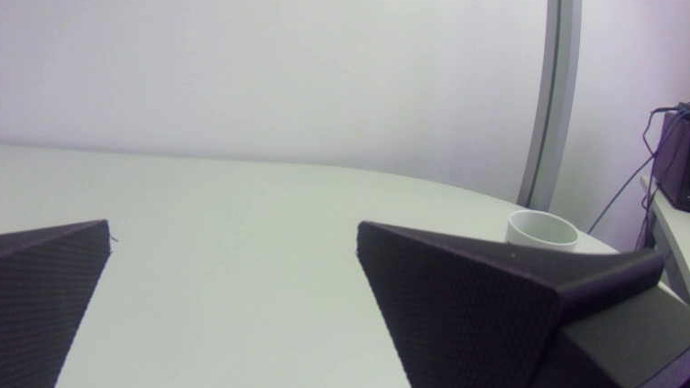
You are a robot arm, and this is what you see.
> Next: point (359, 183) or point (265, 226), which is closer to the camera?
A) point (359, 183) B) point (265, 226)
B
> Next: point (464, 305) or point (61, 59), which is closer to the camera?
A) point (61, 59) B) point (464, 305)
B
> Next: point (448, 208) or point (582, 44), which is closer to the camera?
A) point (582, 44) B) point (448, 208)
B
